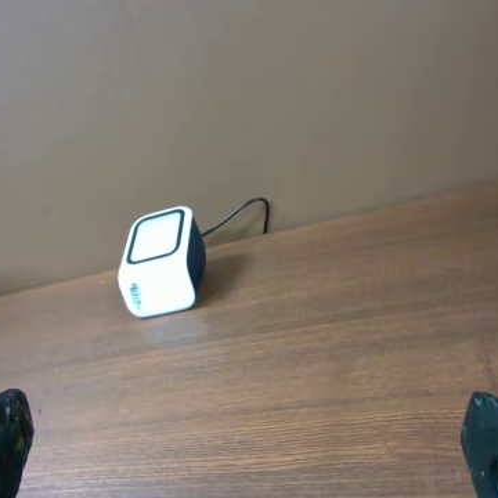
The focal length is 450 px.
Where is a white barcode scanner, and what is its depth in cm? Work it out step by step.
Position in the image: (163, 255)
Edges: (118, 270), (205, 253)
Span in pixels = sqrt((205 - 118)**2 + (270 - 253)**2) = 89 px
Actual span ~ 10.7 cm
Distance from the camera = focal length * actual span / span in pixels = 450 * 10.7 / 89 = 54.1 cm
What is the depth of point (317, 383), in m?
0.357
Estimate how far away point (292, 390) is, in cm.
35.7
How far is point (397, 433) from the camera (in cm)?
29.4
